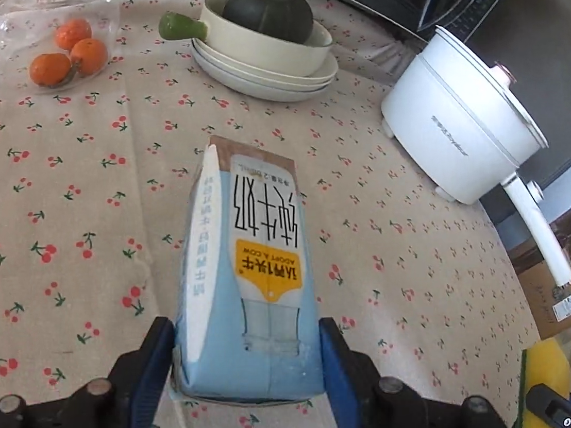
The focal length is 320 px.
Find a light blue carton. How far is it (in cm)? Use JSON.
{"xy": [246, 322], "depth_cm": 10.1}
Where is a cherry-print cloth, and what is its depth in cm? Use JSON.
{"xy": [37, 264], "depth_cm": 16.3}
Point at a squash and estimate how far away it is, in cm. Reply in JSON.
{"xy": [266, 9], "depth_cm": 25.2}
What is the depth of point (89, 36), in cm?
25.4
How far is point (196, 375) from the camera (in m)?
0.090
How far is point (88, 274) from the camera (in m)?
0.173
